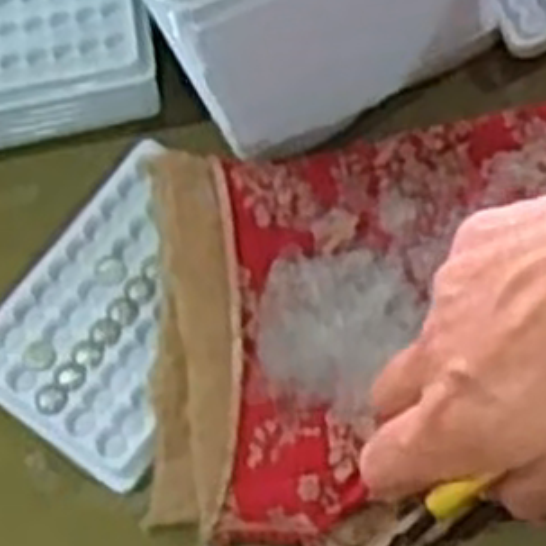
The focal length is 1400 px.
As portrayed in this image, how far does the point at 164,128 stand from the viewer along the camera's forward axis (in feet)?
2.034

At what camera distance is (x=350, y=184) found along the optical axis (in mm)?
578

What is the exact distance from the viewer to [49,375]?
0.572 meters

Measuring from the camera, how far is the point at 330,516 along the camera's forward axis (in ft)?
1.746

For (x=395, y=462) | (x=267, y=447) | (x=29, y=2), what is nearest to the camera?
(x=395, y=462)

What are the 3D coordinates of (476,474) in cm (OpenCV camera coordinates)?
(6.0, 6.0, 40.8)

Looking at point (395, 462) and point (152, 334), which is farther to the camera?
point (152, 334)

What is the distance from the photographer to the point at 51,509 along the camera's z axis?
22.03 inches

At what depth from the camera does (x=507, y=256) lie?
1.314 feet

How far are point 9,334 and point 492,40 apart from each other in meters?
0.242

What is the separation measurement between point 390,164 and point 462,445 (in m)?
0.203

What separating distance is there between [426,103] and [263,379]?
5.65 inches

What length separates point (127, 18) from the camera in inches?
23.67

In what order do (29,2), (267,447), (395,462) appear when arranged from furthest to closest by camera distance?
(29,2) > (267,447) > (395,462)

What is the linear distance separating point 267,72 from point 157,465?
160 millimetres

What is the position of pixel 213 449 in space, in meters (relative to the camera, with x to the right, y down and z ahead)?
(-0.023, 0.068, 0.539)

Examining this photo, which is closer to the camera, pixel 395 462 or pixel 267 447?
pixel 395 462

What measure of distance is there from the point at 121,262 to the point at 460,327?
0.222 meters

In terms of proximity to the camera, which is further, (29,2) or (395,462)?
(29,2)

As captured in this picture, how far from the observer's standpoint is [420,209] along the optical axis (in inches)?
22.63

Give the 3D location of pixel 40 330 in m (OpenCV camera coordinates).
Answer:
(-0.095, 0.024, 0.580)

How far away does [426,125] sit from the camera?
0.585 meters

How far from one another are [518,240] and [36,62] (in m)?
0.275
